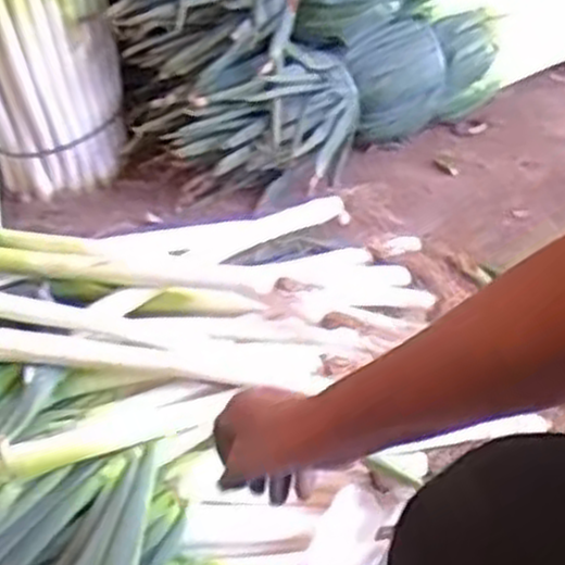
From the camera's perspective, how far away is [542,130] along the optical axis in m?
1.342

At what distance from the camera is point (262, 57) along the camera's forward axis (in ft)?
3.946

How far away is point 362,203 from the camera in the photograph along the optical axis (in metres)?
0.976

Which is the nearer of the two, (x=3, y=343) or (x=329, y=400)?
(x=329, y=400)

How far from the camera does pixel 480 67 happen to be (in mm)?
1298

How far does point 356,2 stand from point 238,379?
64.2cm

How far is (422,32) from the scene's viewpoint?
125.6 centimetres

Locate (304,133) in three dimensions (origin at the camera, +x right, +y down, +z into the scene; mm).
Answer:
(30, -208, 1210)

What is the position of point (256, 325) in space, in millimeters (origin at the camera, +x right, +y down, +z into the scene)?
(-26, 42, 863)

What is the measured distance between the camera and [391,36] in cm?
123.8

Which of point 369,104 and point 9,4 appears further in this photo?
point 369,104

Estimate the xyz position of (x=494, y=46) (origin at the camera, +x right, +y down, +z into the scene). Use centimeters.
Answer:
(31.2, -34.9, 129.7)

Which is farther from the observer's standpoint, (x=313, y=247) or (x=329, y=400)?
(x=313, y=247)

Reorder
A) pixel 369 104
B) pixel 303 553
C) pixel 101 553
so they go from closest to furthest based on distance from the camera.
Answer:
pixel 101 553 → pixel 303 553 → pixel 369 104

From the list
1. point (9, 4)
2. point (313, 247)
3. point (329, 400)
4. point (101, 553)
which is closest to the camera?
point (329, 400)

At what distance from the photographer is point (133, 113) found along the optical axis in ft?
4.196

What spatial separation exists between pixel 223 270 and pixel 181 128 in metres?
0.364

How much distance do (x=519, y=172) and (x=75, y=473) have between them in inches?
31.24

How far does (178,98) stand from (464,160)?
42.8 cm

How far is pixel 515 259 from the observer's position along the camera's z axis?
1.112m

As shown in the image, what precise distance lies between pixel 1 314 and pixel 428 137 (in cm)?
76.9

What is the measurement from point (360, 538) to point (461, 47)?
77.9 cm

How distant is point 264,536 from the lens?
77.5 centimetres
